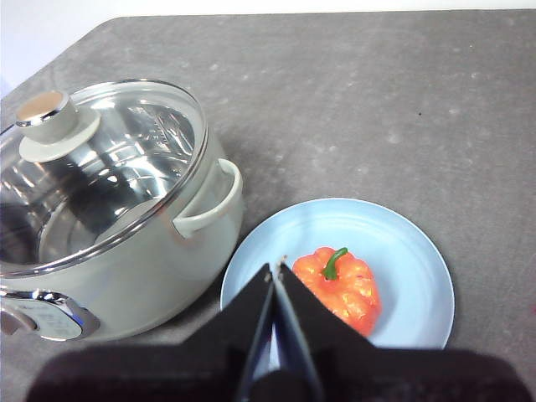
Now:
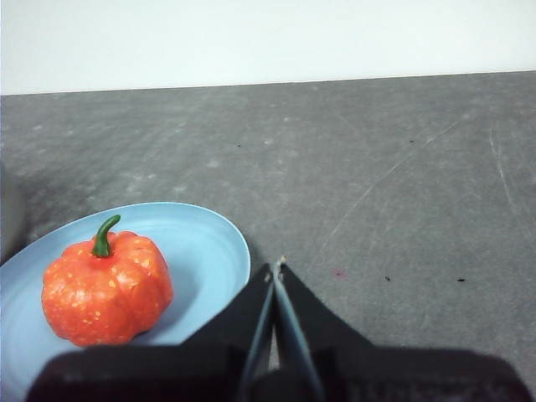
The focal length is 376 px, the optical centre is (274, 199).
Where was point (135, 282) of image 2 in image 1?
[363, 313]
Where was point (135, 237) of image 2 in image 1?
[355, 263]
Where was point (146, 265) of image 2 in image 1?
[369, 295]
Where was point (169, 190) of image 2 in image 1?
[352, 170]
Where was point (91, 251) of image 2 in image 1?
[321, 272]
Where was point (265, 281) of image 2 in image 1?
on the gripper
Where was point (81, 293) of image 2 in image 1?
hidden
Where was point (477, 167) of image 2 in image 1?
out of view
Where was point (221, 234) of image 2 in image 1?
[416, 244]
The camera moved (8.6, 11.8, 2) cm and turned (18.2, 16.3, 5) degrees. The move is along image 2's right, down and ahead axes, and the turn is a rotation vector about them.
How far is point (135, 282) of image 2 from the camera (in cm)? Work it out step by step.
Same point in image 1: (363, 313)
Lens distortion: small
With the camera's turn undone = (363, 313) rotated by (-18.2, -16.3, -5) degrees = (276, 452)
Parallax in y = 452 - 282 = 170 px
Pixels from centre = 452 - 199 = 253 px
Depth = (focal length * move down - pixels from centre * move ahead) / parallax = (376 * 11.8 - 253 * 2) / 170 = (4436.8 - 506) / 170 = 3930.8 / 170 = 23.1 cm
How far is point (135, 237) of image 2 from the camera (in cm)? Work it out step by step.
Same point in image 1: (355, 263)
Lens distortion: small
With the camera's turn undone = (355, 263) rotated by (-18.2, -16.3, -5) degrees = (260, 392)
Parallax in y = 392 - 237 = 155 px
Pixels from centre = 392 - 199 = 193 px
Depth = (focal length * move down - pixels from centre * move ahead) / parallax = (376 * 11.8 - 193 * 2) / 155 = (4436.8 - 386) / 155 = 4050.8 / 155 = 26.1 cm
